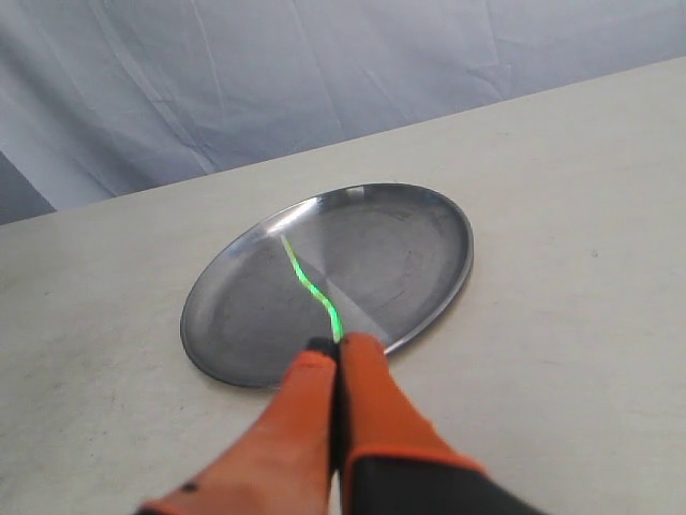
Tell me whether the point at [531, 489] is closer to the camera than the point at [86, 372]. Answer: yes
does the stick @ [311, 284] sit further than 10 inches away from the lens Answer: yes
Quick one: how much further out is the point at [185, 21] than the point at [565, 421]? Use a full sentence. Answer: The point at [185, 21] is farther from the camera than the point at [565, 421] by 19.4 inches.
If I'm looking through this camera, how far away is the point at [546, 105]? Use a full sentence. Answer: From the viewpoint of this photo, the point at [546, 105] is 23.0 inches away.
What's the camera depth reading for the point at [385, 225]? Use a full sentence. Answer: The image puts the point at [385, 225] at a depth of 19.2 inches.
How far is the point at [134, 48] from me, looking through this camera? Use a full sentence. Answer: The point at [134, 48] lies at roughly 31.9 inches from the camera.
Distance from the point at [86, 372] to the stick @ [311, 284]? Use a full sentence. Answer: The Euclidean distance from the stick @ [311, 284] to the point at [86, 372] measures 8.5 inches.
